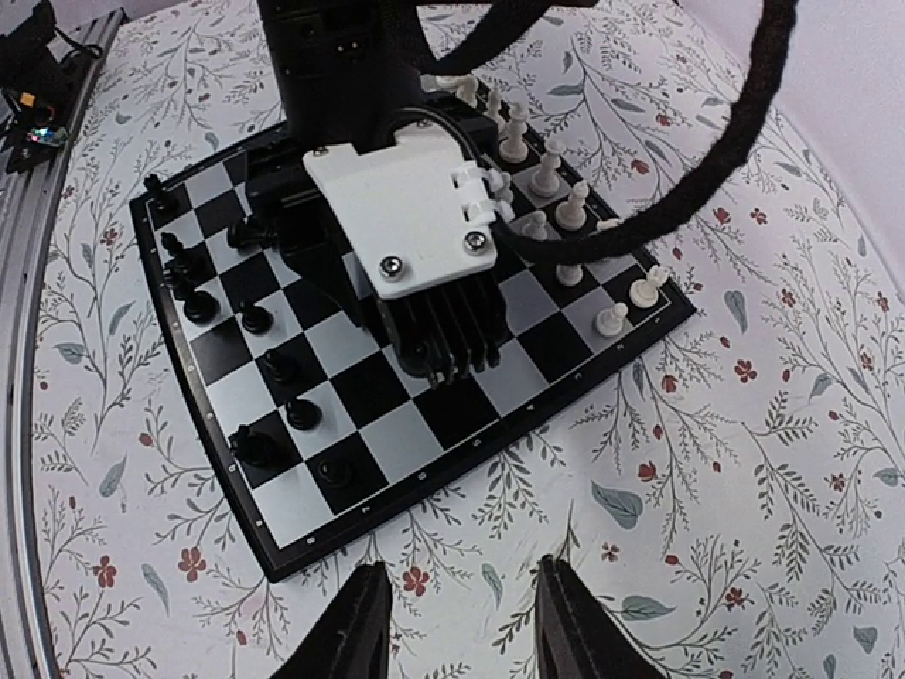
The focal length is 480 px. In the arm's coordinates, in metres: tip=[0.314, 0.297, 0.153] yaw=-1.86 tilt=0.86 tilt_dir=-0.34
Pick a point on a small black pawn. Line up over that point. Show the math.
Small black pawn: at (256, 317)
Where the gripper would land: (444, 559)
Offset right in the picture ≈ -0.103 m
Offset up in the picture ≈ 0.124 m
Picture right, in the arm's axes = (cos(yaw), sin(yaw)) = (cos(-1.86), sin(-1.86)) = (-0.285, -0.958)
Picture up, in the arm's axes = (-sin(yaw), cos(yaw)) = (0.958, -0.285)
Move = offset right * picture right + offset up * picture up = -0.103 * (-0.285, -0.958) + 0.124 * (0.958, -0.285) = (0.148, 0.063) m
Goal = tip + move = (0.314, 0.297) + (0.148, 0.063) = (0.462, 0.360) m
Length of the move = sqrt(0.148^2 + 0.063^2) = 0.161 m
Already lined up (within 0.02 m)? 0.161 >= 0.02, so no
